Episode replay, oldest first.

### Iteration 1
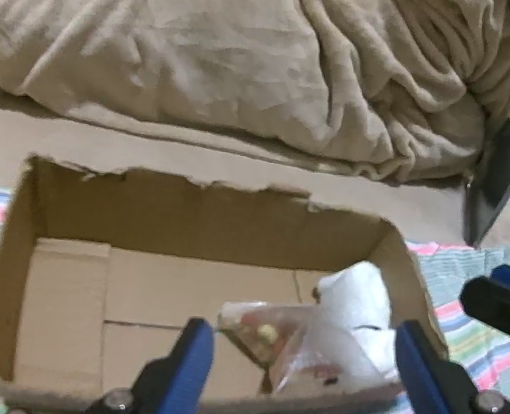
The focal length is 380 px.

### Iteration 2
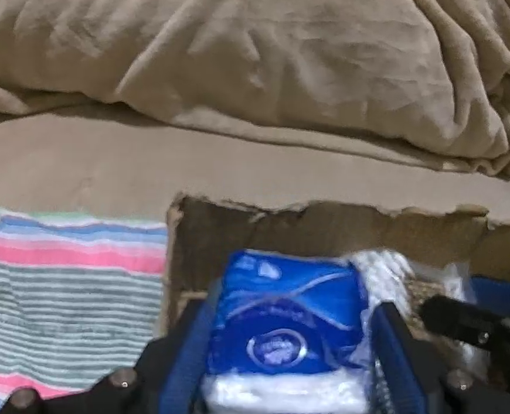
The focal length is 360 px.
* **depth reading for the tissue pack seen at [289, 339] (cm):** 11
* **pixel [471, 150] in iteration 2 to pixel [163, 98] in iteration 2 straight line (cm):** 34
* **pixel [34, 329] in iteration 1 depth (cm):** 18
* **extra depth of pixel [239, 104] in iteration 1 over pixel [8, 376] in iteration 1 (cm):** 23
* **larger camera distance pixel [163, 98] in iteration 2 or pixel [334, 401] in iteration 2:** pixel [163, 98] in iteration 2
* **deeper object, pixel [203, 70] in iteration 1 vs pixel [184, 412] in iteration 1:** pixel [203, 70] in iteration 1
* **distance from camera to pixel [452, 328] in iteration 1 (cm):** 30
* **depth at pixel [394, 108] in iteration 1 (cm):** 45
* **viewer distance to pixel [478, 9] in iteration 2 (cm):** 30
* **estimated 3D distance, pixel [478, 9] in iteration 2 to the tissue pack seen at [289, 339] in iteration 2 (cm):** 40
